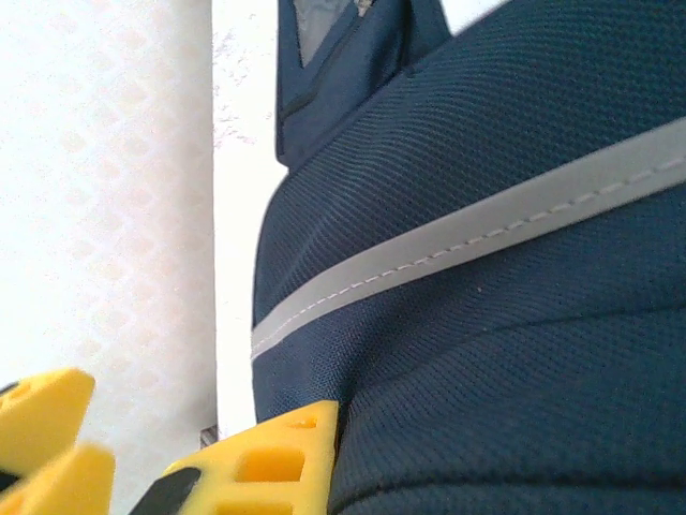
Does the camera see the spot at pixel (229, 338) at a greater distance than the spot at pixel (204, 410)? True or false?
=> False
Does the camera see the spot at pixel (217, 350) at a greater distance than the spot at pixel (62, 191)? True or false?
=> True
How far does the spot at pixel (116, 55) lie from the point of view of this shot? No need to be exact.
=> 52 cm
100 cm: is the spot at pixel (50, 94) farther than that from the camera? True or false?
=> False
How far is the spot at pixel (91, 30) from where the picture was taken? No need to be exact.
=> 50 cm
